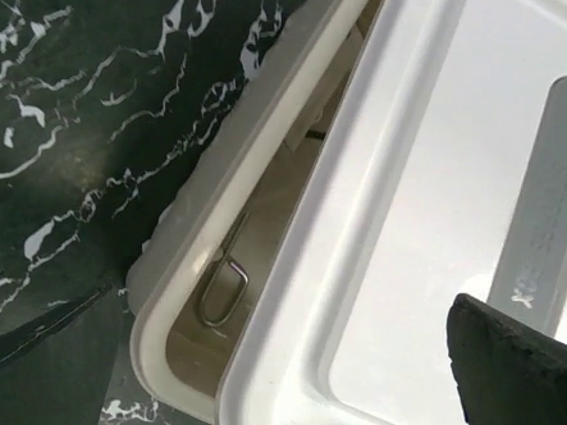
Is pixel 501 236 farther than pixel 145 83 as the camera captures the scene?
No

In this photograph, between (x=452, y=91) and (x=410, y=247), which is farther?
(x=452, y=91)

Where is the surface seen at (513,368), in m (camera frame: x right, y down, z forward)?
(0.044, 0.030, 0.104)

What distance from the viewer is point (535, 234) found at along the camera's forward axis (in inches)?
9.88

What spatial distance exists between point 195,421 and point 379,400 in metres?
0.229

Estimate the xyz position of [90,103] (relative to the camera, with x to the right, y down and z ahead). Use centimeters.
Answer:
(-12.2, -6.9, 35.3)

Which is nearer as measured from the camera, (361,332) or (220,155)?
(361,332)

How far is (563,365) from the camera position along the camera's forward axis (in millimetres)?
91

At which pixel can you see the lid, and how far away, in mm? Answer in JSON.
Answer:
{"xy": [510, 202], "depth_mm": 251}

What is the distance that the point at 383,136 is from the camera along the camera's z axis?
0.239m

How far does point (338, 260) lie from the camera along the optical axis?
0.222m

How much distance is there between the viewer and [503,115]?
259mm

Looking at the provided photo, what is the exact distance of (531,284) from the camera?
0.245 metres

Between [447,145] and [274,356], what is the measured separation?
0.394 feet

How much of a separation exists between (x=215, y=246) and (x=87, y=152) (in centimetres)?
15.5

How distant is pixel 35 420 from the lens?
10.0 centimetres

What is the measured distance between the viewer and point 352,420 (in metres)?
0.212

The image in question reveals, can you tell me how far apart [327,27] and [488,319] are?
18.6 centimetres
